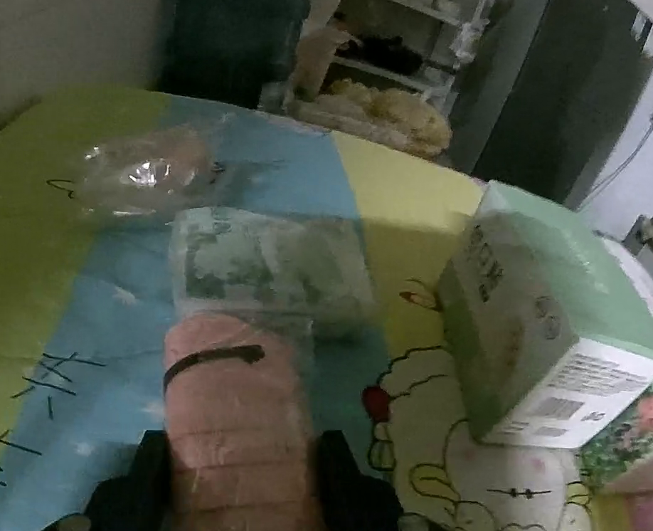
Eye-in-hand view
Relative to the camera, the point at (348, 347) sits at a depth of 171 millimetres.
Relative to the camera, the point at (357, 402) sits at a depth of 152 millimetres.
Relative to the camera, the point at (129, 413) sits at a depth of 120 millimetres.
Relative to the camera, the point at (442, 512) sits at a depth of 127 millimetres.
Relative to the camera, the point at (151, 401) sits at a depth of 126 millimetres.
